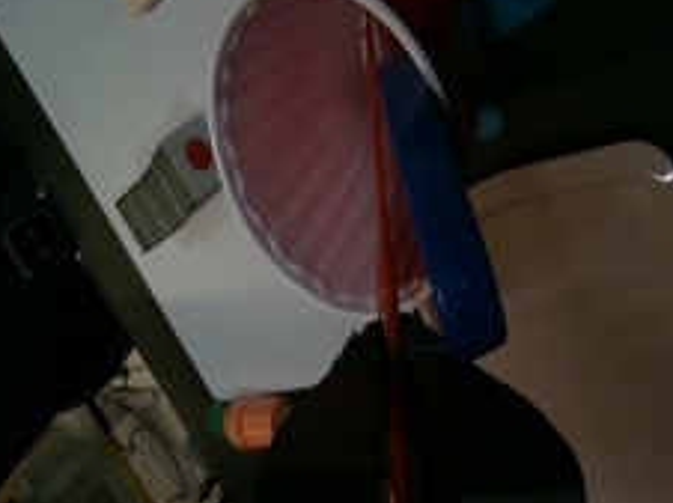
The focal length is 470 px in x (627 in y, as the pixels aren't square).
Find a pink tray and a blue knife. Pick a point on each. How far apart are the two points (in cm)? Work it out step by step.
Pink tray: pixel (626, 355), depth ≈ 26.4 cm
Blue knife: pixel (436, 206), depth ≈ 11.2 cm
Offset across the image ≈ 13.8 cm
Depth offset = 26.4 - 11.2 = 15.2 cm
Straight-line distance = √(offset across the image² + depth offset²) = √(13.8² + 15.2²) = 20.5 cm
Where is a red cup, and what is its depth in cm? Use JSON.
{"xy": [296, 147], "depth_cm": 21.5}
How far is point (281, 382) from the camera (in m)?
0.437
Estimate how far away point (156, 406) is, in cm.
221.5
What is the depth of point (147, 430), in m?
2.389
